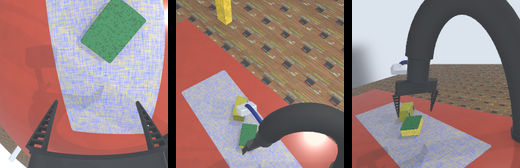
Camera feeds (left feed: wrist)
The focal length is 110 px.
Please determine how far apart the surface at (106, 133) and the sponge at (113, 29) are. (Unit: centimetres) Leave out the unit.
26.8
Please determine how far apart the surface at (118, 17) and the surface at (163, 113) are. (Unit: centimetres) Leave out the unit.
24.1
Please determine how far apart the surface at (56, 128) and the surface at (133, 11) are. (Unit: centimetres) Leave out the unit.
36.6
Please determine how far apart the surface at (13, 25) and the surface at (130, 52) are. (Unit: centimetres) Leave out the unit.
27.4
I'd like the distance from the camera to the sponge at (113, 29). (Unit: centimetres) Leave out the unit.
15.2
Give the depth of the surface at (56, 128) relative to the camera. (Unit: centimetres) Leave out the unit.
34.1
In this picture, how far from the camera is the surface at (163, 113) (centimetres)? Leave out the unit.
22.6
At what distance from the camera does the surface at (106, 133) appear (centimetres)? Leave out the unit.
29.8
